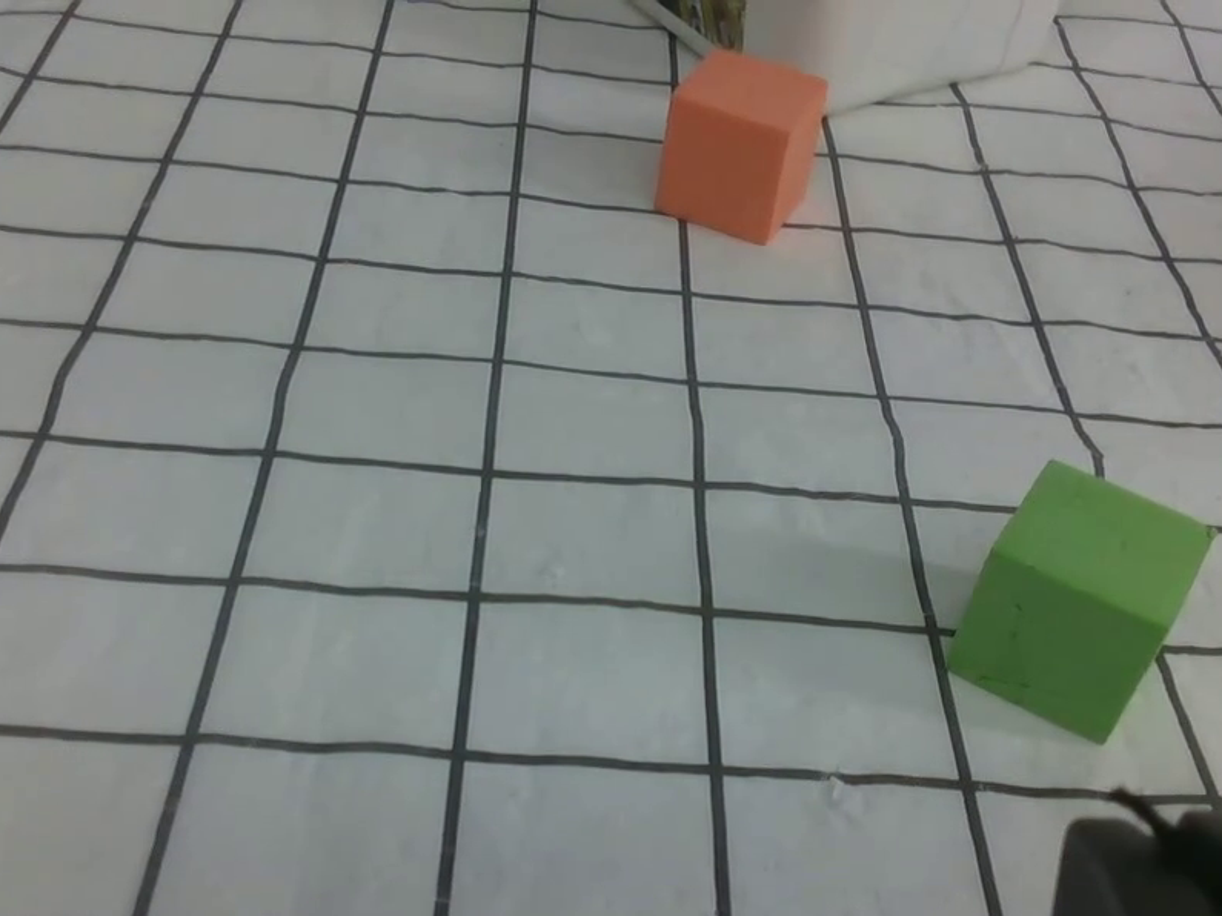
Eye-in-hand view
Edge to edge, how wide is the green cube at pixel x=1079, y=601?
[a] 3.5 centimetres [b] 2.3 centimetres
[a]
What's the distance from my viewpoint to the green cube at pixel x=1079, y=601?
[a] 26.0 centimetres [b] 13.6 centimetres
[a]
